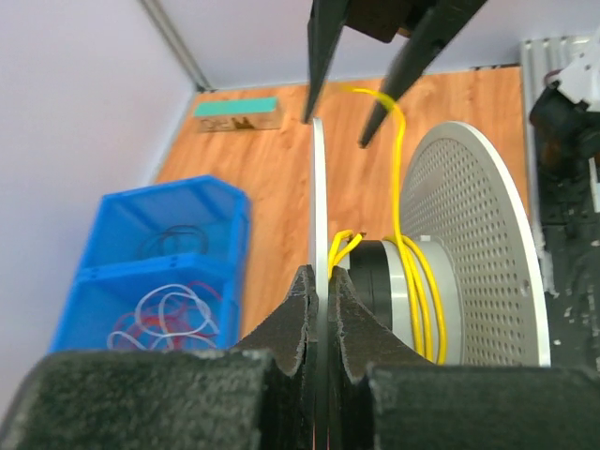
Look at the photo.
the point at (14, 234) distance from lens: 64 centimeters
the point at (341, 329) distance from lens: 9 centimeters
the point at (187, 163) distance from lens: 87 centimeters
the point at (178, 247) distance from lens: 75 centimeters
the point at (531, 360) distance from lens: 11 centimeters
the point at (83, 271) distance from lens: 63 centimeters
